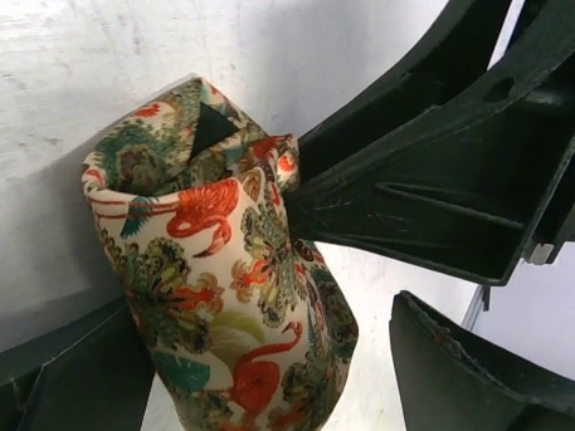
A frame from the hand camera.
What's the camera's distance to pixel (439,162) (metres)? Round it.
Answer:
0.16
How far from pixel (434,229) is pixel (560,385) (metres)? Round it.
Answer:
0.10
Guess how far pixel (225,282) is from the lens. Report lengths in metres. Round it.
Answer:
0.11
If I'm looking through this camera, how far away is pixel (463,303) (metres)? Round it.
Answer:
0.65
Is pixel (434,229) at a shallower depth than pixel (502,424)?
Answer:
nope
depth of pixel (35,249)
Report lengths in metres. Round it.
Answer:
0.12
Find the distance between pixel (560,385) and the camera. Report lengths in metres. Round it.
Answer:
0.08
Pixel (502,424) to pixel (463,303), how far (metres)? Round it.
Answer:
0.63
